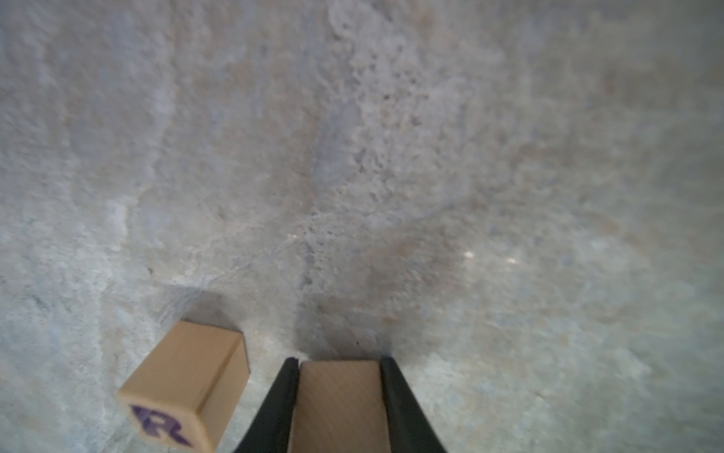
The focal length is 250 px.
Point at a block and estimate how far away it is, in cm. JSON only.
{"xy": [179, 395], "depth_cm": 8.2}
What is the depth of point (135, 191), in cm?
8.0
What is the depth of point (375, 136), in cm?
6.0
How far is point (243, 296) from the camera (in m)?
0.09
